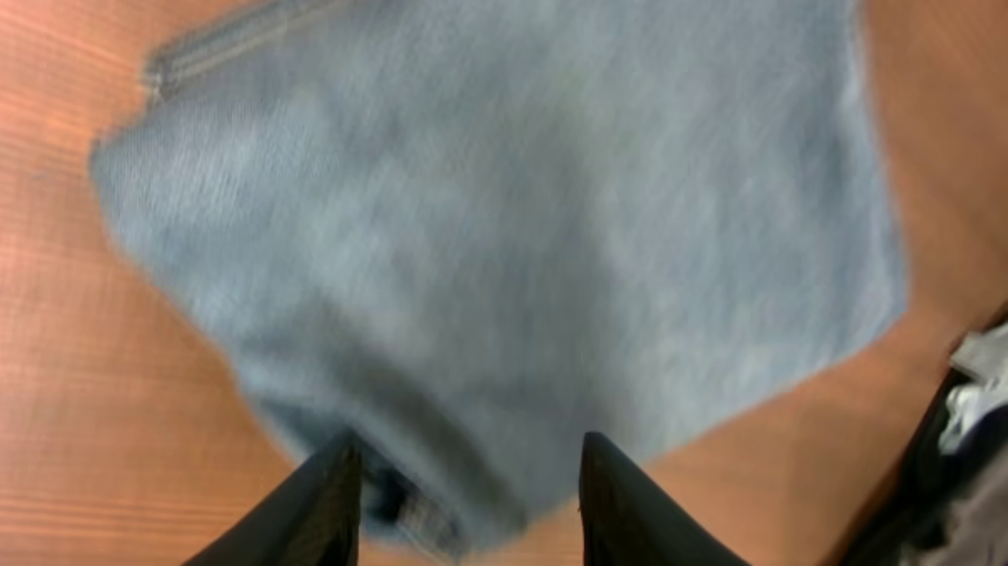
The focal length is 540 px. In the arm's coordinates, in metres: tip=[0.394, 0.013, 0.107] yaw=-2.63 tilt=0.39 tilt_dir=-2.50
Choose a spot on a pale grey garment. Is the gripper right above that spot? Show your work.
Pale grey garment: at (491, 187)
Where the gripper would land: (350, 238)
Gap right in the picture ≈ 0.057 m
Gap up in the picture ≈ 0.013 m
Picture right, in the arm's axes = (cos(yaw), sin(yaw)) = (cos(-2.63), sin(-2.63)) = (-0.872, -0.490)
Picture up, in the arm's axes = (-sin(yaw), cos(yaw)) = (0.490, -0.872)
Move = gap right × picture right + gap up × picture up = 0.057 × (-0.872, -0.490) + 0.013 × (0.490, -0.872) = (-0.043, -0.039) m
Target = tip + move = (0.394, 0.013) + (-0.043, -0.039) = (0.351, -0.026) m
Length of the move = √((-0.043)² + (-0.039)²) = 0.058 m
Lined up (within 0.02 m)? 0.058 ≥ 0.02, so no
